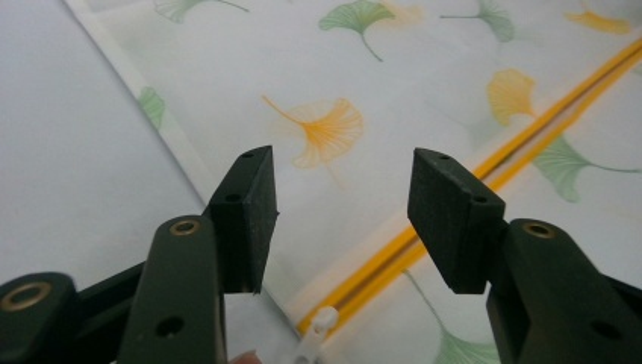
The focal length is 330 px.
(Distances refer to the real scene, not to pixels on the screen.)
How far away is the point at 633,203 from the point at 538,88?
87 millimetres

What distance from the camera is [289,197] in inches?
6.51

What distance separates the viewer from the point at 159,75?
7.41 inches

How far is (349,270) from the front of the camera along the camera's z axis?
15.1 centimetres

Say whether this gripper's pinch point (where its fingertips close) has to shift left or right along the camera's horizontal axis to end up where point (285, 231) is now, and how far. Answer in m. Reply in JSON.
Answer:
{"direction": "left", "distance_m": 0.027}

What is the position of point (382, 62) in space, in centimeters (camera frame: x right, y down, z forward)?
(4.0, -7.8, 21.5)

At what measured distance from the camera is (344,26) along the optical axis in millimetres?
230

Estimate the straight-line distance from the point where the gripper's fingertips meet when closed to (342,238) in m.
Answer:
0.053

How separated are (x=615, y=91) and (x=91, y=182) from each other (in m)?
0.324

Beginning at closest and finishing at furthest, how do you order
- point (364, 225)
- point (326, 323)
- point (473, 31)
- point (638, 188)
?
point (326, 323)
point (364, 225)
point (638, 188)
point (473, 31)

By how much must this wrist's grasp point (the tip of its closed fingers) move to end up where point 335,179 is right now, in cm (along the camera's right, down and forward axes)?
(-0.3, -0.3, 5.9)

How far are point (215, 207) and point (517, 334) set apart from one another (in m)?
0.072

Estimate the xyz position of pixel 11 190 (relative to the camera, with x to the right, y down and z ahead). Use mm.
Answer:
(-140, 4, 147)

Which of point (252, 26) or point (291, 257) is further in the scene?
point (252, 26)

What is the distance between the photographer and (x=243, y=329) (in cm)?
14.0

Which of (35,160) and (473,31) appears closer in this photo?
(35,160)

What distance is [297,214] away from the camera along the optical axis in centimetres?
16.2

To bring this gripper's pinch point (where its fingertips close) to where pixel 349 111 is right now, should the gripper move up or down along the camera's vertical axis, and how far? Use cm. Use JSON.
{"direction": "up", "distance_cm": 4.4}

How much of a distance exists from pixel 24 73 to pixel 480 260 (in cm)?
23.3

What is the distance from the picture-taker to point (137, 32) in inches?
7.94

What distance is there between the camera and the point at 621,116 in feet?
0.698

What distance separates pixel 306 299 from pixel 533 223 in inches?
3.80

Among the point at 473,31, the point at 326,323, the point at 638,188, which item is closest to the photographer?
the point at 326,323

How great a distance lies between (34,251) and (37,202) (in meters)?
0.023

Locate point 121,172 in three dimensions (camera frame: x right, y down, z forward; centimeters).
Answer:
(-9.7, -0.5, 15.9)

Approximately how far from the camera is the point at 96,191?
0.153 meters

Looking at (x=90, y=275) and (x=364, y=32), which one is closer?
(x=90, y=275)
